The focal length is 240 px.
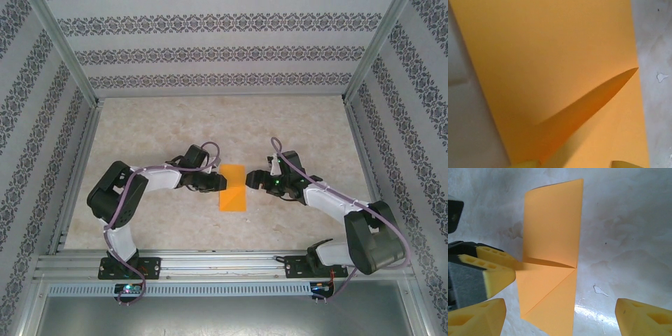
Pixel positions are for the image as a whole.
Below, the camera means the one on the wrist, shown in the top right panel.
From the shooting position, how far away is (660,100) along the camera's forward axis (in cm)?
17.4

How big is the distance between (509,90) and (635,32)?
88 millimetres

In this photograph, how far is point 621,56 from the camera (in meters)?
0.137

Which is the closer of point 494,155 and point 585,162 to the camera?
point 494,155

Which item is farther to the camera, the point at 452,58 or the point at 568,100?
the point at 568,100

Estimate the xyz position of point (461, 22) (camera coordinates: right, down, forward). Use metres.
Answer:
(-0.033, -0.021, 0.081)

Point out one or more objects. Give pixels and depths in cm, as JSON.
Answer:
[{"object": "thin bright orange paper sheet", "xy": [548, 30], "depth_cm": 10.3}]

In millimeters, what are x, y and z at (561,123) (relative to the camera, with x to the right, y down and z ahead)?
(1, 19, 115)

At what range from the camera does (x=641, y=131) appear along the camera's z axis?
16.2cm

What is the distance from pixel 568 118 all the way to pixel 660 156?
112 mm

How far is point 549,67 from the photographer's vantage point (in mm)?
106

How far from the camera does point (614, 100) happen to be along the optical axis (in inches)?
5.46

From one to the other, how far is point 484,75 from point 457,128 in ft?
0.070

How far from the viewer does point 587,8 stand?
11.6 centimetres

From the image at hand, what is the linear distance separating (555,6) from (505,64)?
1.37 inches

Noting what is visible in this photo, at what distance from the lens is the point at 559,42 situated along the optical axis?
108 mm

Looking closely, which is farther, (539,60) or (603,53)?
(603,53)

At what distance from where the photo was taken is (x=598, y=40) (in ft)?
0.405
